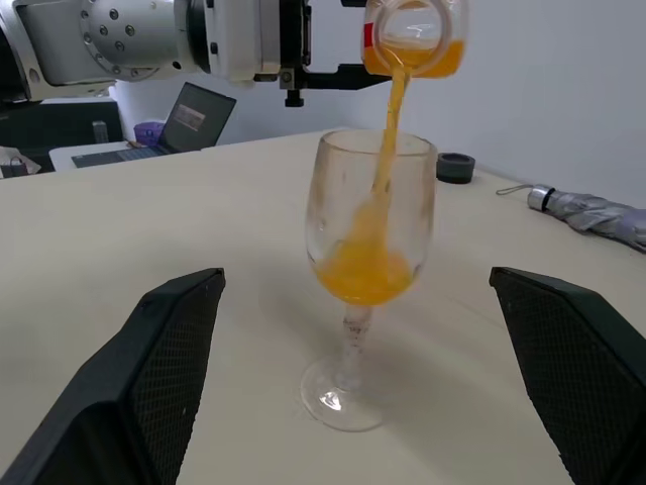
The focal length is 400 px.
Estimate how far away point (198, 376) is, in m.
0.083
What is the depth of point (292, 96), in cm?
27.5
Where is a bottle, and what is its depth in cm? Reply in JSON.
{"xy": [418, 34], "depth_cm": 21.2}
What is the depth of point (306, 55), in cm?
25.0
